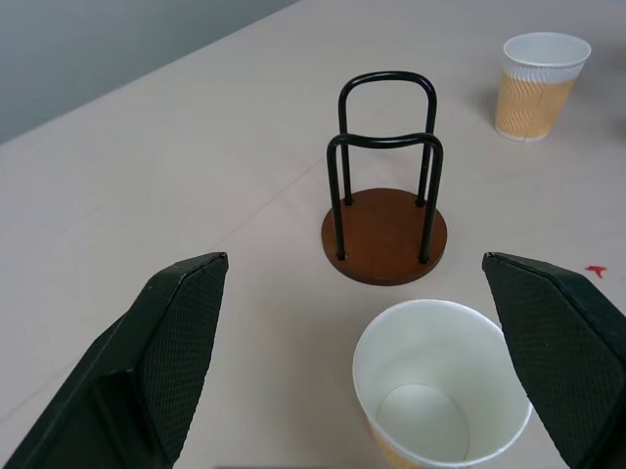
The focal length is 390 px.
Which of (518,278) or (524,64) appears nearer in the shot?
(518,278)

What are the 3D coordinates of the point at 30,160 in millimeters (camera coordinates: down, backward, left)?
(-98, -493, 366)

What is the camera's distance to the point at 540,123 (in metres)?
0.37

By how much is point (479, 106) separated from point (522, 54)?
0.08 meters

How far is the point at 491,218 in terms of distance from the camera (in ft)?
1.07

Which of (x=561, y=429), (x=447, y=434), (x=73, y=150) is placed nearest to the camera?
(x=561, y=429)

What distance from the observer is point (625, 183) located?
1.091 ft

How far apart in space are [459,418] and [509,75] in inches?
11.85

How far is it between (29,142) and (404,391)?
581 millimetres

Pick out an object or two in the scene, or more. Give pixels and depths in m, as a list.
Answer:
- holder (383,235): 0.318 m

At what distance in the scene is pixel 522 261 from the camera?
92mm

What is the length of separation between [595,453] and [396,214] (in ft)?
0.90

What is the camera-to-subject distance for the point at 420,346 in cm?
21.4

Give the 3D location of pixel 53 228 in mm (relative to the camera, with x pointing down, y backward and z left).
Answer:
(-9, -392, 267)

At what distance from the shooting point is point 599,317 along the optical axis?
66mm

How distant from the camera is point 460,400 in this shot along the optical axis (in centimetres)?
23.1

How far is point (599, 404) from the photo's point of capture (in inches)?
2.45

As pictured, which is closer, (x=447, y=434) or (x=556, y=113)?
(x=447, y=434)
